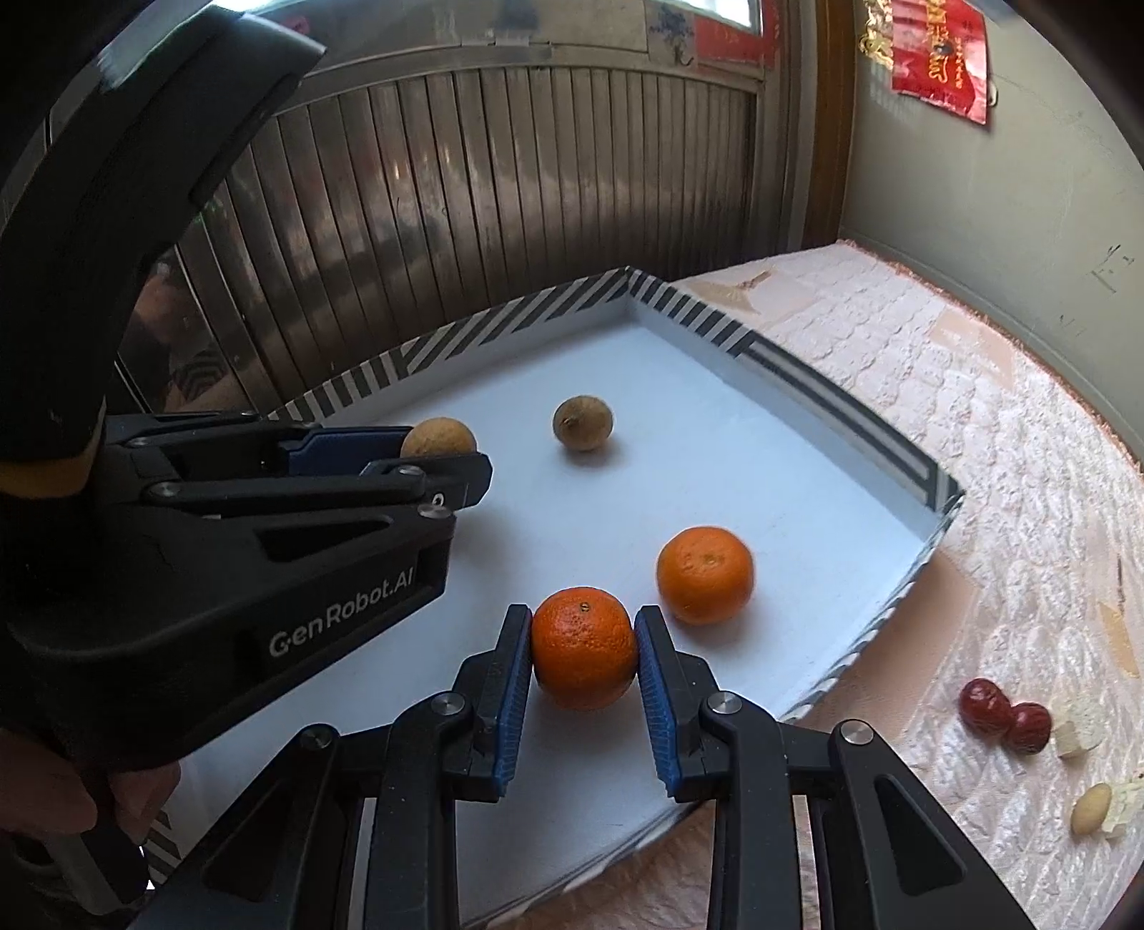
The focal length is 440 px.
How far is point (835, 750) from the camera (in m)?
0.061
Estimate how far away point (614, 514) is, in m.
0.170
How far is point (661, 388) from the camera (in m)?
0.218
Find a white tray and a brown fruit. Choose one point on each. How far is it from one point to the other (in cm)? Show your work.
White tray: at (728, 434), depth ≈ 19.5 cm
Brown fruit: at (581, 421), depth ≈ 17.9 cm
Difference in the image plane ≈ 6.9 cm
Depth difference = 19.5 - 17.9 = 1.6 cm
Distance = sqrt(difference in the image plane^2 + depth difference^2) = sqrt(6.9^2 + 1.6^2) = 7.1 cm
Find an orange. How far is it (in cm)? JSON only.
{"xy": [585, 657], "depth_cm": 10.2}
